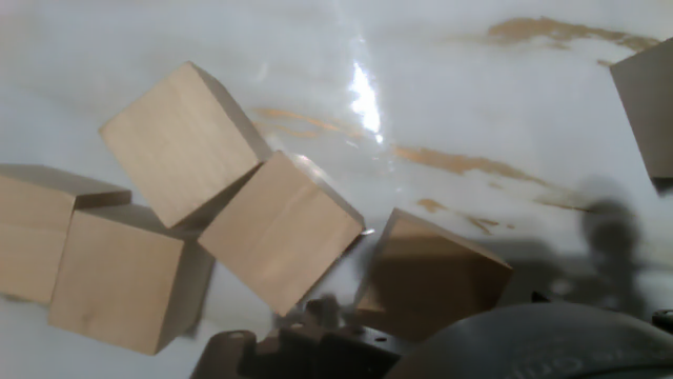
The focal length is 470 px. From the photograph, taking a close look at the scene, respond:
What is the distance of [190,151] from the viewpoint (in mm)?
193

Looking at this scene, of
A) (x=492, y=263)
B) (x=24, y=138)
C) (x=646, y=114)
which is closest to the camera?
(x=492, y=263)

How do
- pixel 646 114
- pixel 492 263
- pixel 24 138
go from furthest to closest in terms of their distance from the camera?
1. pixel 24 138
2. pixel 646 114
3. pixel 492 263

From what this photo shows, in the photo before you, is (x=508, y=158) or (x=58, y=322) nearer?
(x=58, y=322)

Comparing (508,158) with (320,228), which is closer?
(320,228)

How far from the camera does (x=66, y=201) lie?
0.196 meters

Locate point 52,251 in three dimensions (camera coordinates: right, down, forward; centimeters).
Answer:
(-12.0, 2.5, 19.7)

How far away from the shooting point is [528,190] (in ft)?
0.774

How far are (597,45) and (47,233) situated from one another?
26.3cm

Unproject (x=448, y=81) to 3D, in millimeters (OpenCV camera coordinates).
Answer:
(52, -54, 236)

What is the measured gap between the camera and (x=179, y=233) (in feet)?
0.662

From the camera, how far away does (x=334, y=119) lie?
0.784 feet

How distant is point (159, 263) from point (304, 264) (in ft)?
0.193

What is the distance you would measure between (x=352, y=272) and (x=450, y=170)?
0.071 metres

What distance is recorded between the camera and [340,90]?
0.782 feet

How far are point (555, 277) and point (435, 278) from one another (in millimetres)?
87

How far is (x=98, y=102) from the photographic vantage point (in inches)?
9.59

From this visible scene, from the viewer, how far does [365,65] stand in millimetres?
237

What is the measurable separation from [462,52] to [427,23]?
22 mm

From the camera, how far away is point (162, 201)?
0.194m

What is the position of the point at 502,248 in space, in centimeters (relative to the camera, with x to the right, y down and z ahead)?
(7.9, 2.9, 23.7)

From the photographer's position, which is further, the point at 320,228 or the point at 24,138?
the point at 24,138

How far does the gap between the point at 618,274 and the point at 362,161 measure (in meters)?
0.138
